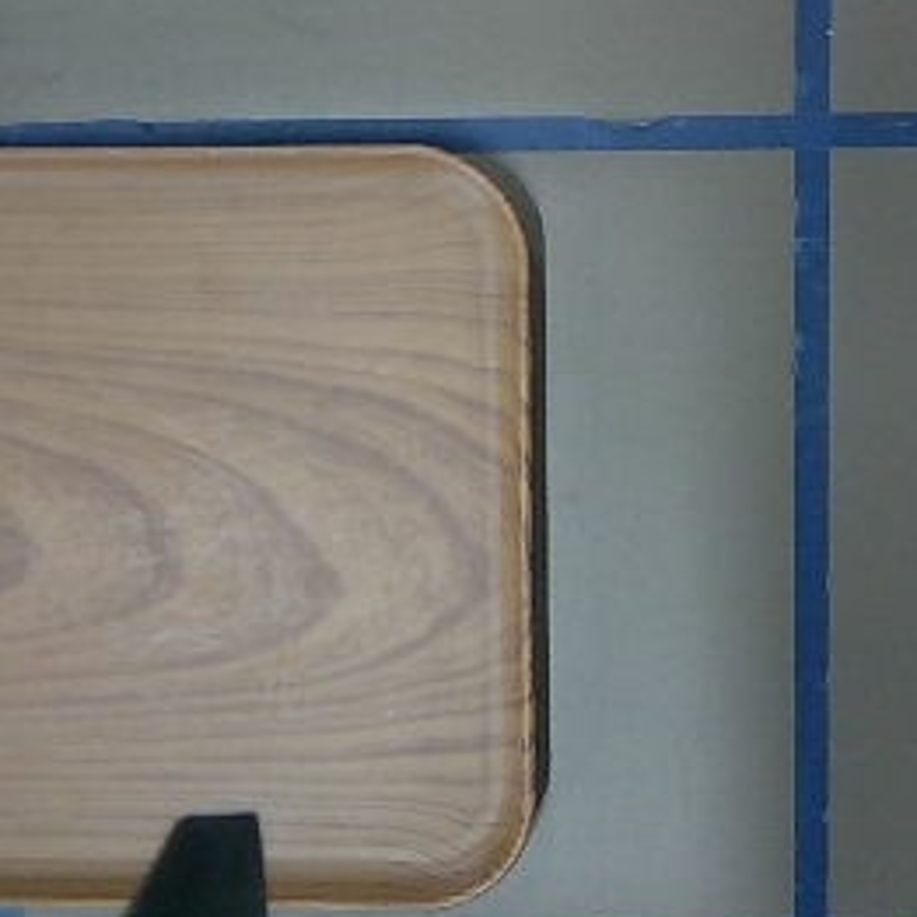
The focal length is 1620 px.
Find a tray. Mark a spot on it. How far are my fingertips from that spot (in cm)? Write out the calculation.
Where the fingertips would meet: pixel (748, 851), depth ≈ 16.0 cm
Tray: pixel (22, 526), depth ≈ 48.1 cm
Forward = object depth − fingertip depth = 48.1 − 16.0 = 32.1 cm
Right of the fingertips ≈ -19.0 cm
Down from the fingertips ≈ 1.9 cm
Total distance = √(forward² + right² + down²) = √(32.1² + (-19.0)² + 1.9²) = 37.3 cm
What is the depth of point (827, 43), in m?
0.46
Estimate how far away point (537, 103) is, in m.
0.47
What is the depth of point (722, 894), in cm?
48.6
